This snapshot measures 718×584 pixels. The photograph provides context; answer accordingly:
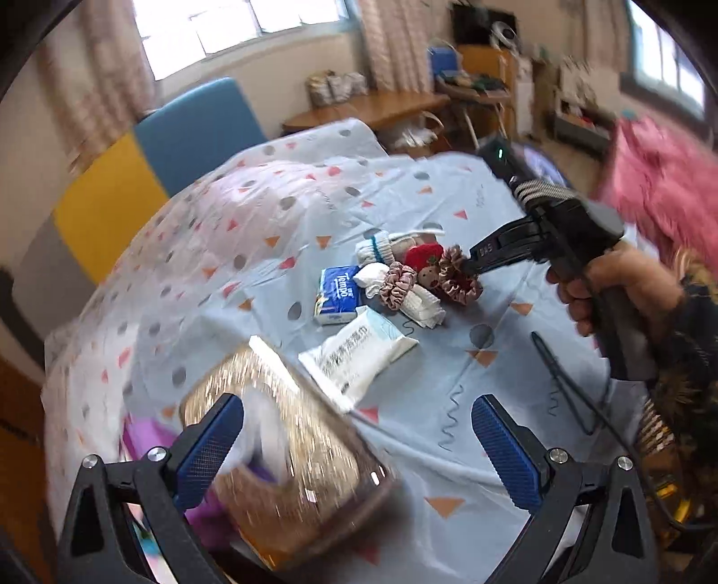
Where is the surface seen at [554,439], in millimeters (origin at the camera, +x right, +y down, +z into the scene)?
(203, 129, 206)

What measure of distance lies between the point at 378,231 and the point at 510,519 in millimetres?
431

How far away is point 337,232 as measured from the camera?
1.442 feet

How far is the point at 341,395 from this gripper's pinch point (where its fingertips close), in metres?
0.156

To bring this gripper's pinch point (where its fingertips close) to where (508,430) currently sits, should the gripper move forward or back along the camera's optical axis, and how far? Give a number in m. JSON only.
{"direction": "back", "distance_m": 0.052}

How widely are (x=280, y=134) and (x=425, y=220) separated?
1.028 meters

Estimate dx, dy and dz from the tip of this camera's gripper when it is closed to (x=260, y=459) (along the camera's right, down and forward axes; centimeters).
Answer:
(-6.6, 6.7, 3.3)

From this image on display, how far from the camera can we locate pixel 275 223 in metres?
0.452

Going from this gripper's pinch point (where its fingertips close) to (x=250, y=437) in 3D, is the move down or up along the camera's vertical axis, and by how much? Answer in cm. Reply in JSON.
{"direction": "down", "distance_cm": 5.2}

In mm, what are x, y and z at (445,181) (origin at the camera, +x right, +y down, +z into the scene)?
(178, -263, 486)

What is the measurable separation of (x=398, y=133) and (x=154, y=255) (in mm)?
923

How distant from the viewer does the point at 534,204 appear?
0.155 metres

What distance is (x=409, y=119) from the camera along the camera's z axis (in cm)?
83.4

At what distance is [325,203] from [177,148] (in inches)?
24.36

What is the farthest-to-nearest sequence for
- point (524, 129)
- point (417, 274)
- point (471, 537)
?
point (524, 129) > point (417, 274) > point (471, 537)

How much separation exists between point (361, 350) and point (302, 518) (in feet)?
0.586

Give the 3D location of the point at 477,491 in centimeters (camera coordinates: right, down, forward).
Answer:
(11.4, 16.7, 20.1)

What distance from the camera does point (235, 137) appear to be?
70.5 cm

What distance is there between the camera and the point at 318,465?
0.526 feet

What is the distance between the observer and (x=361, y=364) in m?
0.282

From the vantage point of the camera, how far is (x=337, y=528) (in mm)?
138

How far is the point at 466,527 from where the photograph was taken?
0.183 m

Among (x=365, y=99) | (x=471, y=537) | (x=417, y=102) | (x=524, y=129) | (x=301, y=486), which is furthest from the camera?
(x=524, y=129)

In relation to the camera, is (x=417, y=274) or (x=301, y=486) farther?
(x=417, y=274)

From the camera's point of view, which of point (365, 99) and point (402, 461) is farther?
point (365, 99)

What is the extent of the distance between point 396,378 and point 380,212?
0.299 m
